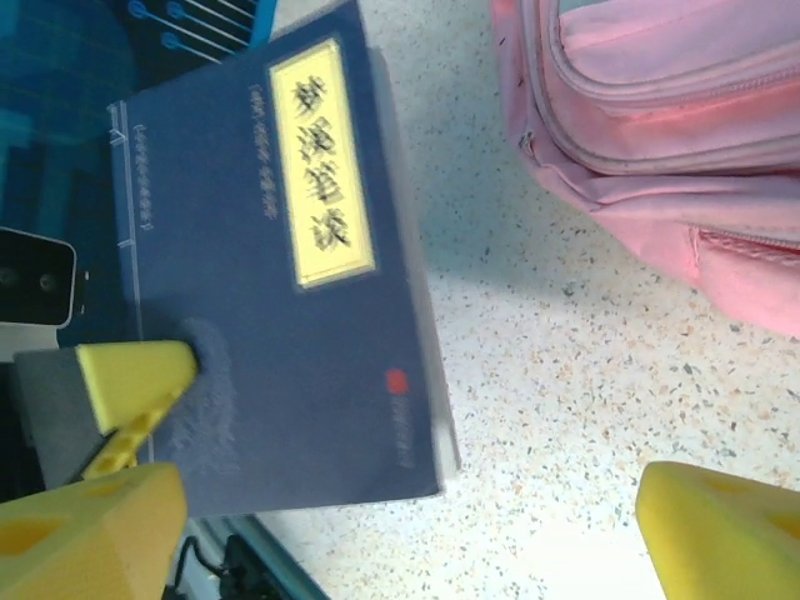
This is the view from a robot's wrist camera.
Versus the bag located at (663, 125), is the book located at (275, 288) further right or further left in the image?
left

quick one: in the image, would the book located at (275, 288) go down or up to get to the bag located at (663, 125)?
up

Does a forward move of 30 centimetres take the gripper's fingertips past the bag located at (663, 125)? Reply YES or NO.
YES

